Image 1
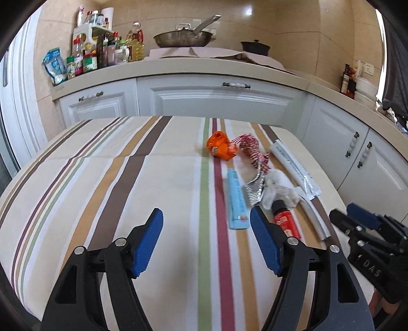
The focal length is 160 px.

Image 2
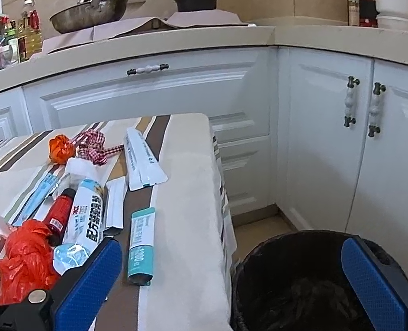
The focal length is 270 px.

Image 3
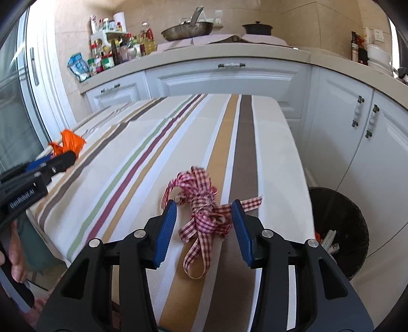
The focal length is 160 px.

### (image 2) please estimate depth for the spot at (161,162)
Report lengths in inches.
13.3

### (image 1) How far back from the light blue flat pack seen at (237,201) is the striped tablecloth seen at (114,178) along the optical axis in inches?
1.1

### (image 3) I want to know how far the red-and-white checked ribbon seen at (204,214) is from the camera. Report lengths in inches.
4.8

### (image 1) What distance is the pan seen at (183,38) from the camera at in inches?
21.0

